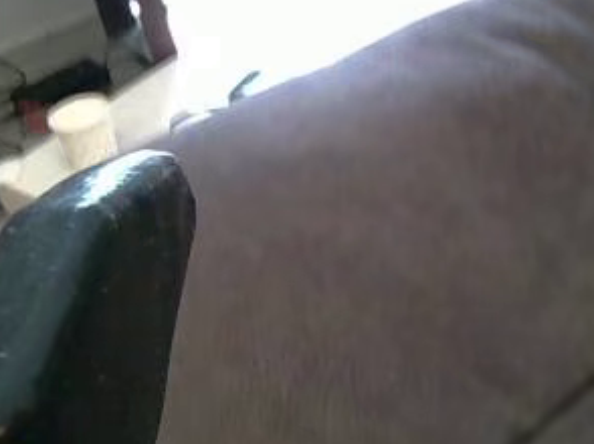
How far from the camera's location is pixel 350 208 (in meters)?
0.430

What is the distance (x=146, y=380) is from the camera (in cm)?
8.3

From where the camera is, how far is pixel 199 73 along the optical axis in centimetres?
102.5

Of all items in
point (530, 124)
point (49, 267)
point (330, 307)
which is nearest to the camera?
point (49, 267)

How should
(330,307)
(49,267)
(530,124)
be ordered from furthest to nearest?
1. (530,124)
2. (330,307)
3. (49,267)

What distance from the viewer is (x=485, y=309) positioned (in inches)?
16.71

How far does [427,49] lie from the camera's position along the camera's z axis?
0.532 meters

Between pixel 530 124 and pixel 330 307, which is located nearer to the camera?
pixel 330 307

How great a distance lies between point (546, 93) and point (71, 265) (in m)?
0.469

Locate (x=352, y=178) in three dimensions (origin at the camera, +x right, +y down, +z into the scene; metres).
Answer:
(0.030, -0.024, 0.442)

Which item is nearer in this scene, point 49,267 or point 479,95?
point 49,267

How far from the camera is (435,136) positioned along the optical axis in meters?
0.467

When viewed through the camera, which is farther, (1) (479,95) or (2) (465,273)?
(1) (479,95)

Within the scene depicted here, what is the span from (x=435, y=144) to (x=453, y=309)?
100 mm

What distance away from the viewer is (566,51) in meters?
0.523

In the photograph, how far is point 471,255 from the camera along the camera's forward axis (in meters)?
0.431

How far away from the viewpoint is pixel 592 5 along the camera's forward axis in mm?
559

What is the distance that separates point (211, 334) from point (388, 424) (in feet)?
0.312

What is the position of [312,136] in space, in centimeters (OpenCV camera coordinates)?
(0.9, -4.9, 46.6)

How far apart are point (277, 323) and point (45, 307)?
33.1 cm

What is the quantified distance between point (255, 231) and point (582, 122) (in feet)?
0.717

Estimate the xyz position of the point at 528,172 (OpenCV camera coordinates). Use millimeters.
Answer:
(133, -28, 463)
